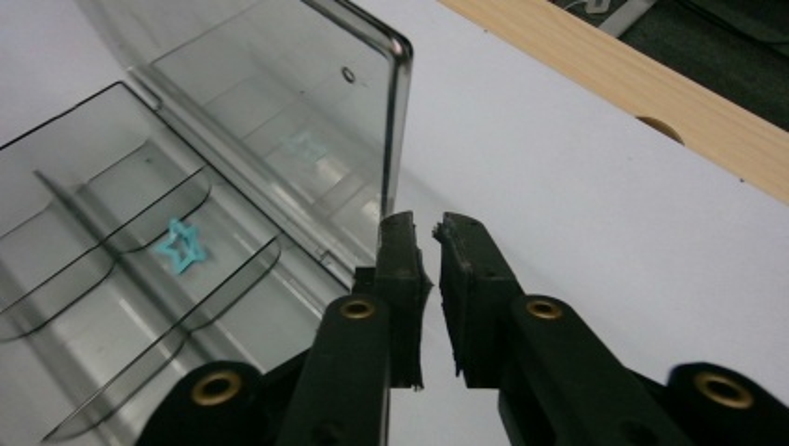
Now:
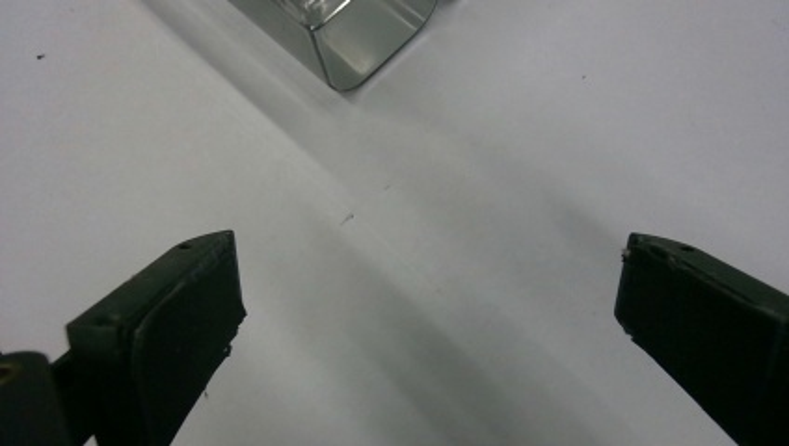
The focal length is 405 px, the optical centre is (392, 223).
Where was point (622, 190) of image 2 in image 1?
out of view
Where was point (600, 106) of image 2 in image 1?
out of view
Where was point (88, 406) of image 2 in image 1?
on the gripper
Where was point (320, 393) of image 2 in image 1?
out of view
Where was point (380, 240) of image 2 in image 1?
out of view
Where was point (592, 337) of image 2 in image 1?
out of view
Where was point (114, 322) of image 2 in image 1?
on the gripper
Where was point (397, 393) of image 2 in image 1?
out of view
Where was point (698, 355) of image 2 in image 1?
on the gripper
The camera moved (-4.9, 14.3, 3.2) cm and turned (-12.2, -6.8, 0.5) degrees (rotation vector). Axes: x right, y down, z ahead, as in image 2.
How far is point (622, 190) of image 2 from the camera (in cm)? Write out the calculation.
Same point in image 1: out of view, so can't triangulate
Depth ≈ 14.9 cm
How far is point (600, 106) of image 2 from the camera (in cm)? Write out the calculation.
Same point in image 1: out of view, so can't triangulate
Depth ≈ 15.8 cm
